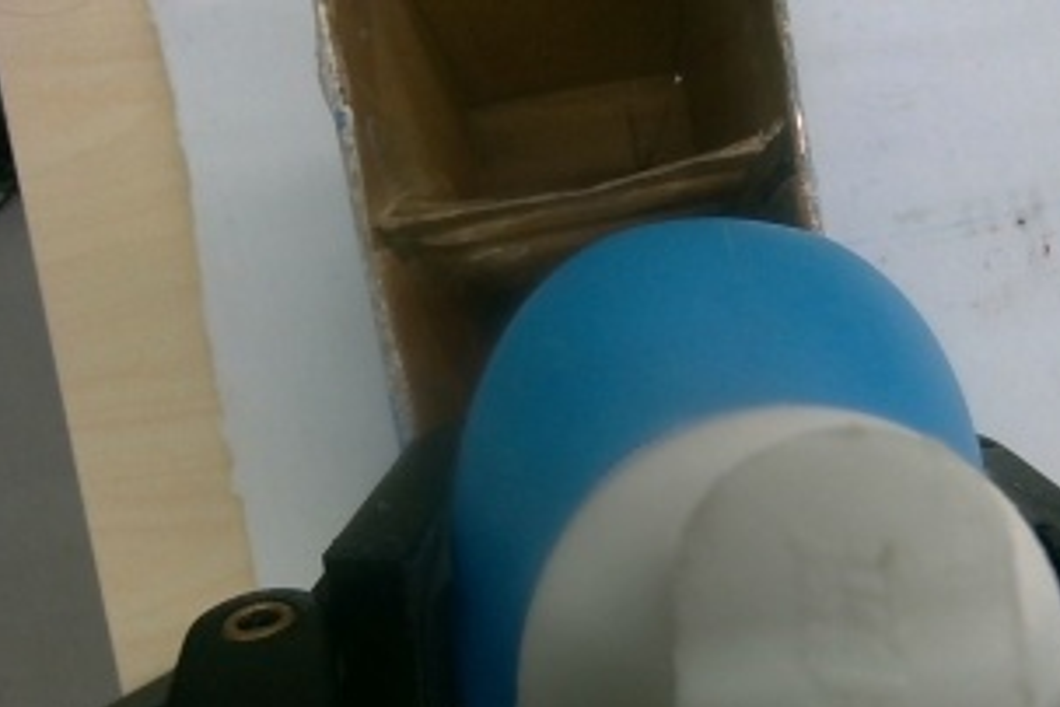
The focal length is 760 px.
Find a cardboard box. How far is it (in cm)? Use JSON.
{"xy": [554, 120], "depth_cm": 33.6}
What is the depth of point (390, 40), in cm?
21.9
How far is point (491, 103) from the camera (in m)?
0.332
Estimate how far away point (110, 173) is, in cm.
36.2
